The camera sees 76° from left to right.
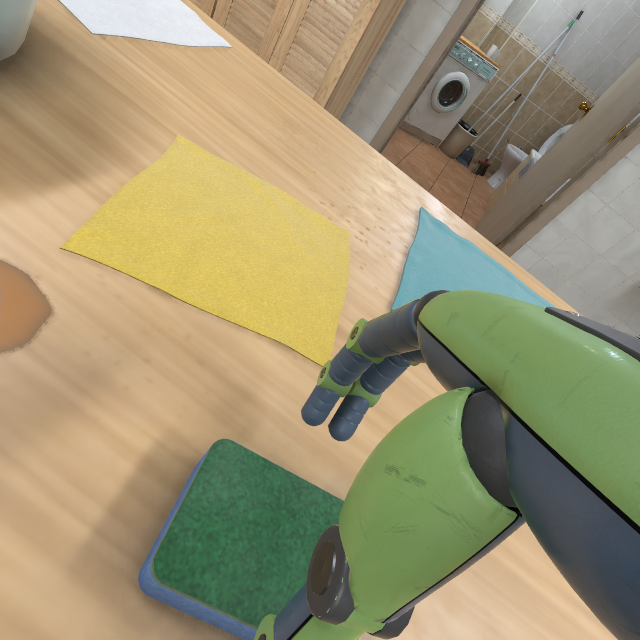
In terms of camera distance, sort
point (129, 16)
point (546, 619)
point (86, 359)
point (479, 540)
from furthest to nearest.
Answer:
point (129, 16)
point (546, 619)
point (86, 359)
point (479, 540)

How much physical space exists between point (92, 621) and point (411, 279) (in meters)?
0.383

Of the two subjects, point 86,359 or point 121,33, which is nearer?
point 86,359

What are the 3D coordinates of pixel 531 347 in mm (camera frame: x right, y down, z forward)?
(39, 5, 76)

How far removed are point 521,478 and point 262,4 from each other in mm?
2379

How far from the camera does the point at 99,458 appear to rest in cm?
19.6

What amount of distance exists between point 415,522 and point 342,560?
2.8 centimetres

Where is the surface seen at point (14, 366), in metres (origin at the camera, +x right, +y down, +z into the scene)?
(-0.152, 0.023, 0.202)

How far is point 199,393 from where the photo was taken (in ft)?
0.799

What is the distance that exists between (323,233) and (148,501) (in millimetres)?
302

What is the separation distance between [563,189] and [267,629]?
2588 millimetres

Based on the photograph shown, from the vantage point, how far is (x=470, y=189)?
3.974 m

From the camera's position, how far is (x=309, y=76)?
1973 mm

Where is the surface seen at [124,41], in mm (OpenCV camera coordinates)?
(-223, -318, 464)

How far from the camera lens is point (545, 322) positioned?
8.3cm

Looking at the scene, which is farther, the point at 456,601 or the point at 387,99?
the point at 387,99

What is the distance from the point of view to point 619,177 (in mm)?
2037

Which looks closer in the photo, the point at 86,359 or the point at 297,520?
the point at 297,520

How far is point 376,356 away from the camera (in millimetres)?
173

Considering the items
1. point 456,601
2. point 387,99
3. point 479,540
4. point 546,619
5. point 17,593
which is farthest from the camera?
point 387,99

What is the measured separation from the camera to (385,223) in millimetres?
515

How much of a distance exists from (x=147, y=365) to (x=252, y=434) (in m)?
0.074

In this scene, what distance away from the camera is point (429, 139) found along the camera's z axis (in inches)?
165.61
